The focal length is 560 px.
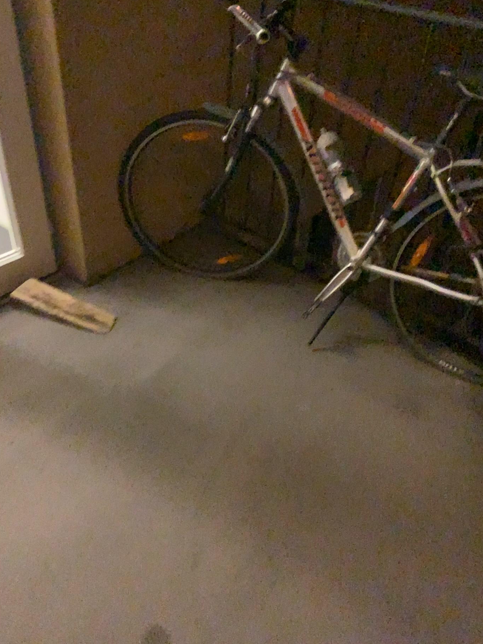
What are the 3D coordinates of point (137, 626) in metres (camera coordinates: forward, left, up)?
(1.24, 0.23, -0.67)

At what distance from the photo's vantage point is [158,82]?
209cm

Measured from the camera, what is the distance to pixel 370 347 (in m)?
2.04

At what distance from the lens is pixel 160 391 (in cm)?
179

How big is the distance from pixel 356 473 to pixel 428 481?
20 centimetres

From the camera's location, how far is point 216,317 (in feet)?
6.90

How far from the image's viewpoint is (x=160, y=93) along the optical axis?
212cm

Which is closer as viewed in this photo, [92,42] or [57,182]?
[92,42]

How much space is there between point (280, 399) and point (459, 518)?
23.9 inches

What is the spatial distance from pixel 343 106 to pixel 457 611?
1419mm

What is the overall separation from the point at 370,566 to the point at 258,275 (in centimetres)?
130

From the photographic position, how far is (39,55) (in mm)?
1765

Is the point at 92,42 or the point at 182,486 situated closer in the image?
the point at 182,486

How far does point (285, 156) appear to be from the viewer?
2077 millimetres

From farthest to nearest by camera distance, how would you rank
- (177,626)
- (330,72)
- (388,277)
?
(330,72)
(388,277)
(177,626)

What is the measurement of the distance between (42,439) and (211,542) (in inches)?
23.0

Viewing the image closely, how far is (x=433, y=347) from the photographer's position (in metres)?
1.99

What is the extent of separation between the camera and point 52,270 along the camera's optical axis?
2.20 metres

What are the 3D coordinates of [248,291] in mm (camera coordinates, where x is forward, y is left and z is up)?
(2255, -27, 123)

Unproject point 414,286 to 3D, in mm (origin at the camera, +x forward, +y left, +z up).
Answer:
(1873, -576, 119)

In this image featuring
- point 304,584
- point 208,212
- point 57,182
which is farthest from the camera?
point 208,212

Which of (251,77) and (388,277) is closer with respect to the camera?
(388,277)

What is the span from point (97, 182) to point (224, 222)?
2.45 feet
